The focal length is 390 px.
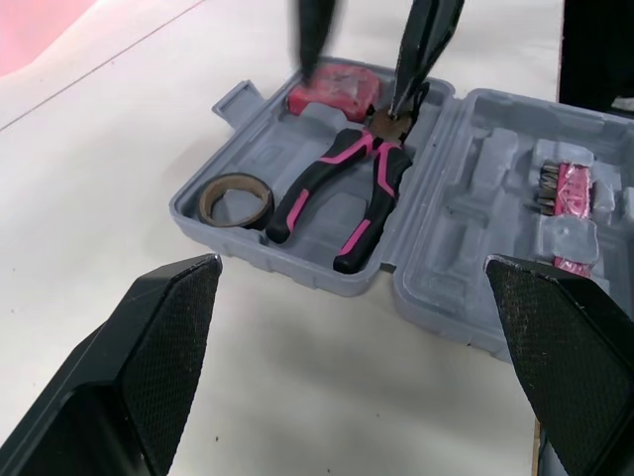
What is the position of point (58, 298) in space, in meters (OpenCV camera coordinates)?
(-0.135, 0.032, 0.200)

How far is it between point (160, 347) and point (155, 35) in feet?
1.442

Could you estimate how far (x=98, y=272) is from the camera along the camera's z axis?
8.27 inches

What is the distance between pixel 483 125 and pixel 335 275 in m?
0.171

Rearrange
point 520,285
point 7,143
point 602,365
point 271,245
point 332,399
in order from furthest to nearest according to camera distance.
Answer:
point 7,143
point 271,245
point 332,399
point 520,285
point 602,365

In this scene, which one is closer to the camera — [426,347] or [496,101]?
[426,347]

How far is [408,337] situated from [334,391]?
44 mm

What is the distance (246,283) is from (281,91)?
0.550 ft

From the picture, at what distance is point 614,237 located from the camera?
0.706 feet

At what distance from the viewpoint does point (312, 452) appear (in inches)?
6.03

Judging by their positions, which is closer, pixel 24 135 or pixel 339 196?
pixel 339 196

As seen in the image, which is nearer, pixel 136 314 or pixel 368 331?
pixel 136 314

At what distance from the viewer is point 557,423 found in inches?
2.82

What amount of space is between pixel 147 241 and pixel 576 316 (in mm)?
212

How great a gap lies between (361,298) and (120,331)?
14.7cm

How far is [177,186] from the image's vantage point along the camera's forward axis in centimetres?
25.4

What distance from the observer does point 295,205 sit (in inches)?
8.78

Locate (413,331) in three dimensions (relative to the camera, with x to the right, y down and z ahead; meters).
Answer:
(0.045, 0.045, 0.187)

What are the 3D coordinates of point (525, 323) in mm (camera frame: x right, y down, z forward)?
(45, 19, 84)

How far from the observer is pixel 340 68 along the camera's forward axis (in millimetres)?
317

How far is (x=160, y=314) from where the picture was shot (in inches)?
2.64

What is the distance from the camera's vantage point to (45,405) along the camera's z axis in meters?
0.054

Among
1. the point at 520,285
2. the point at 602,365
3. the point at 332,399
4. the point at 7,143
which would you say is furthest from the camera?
the point at 7,143
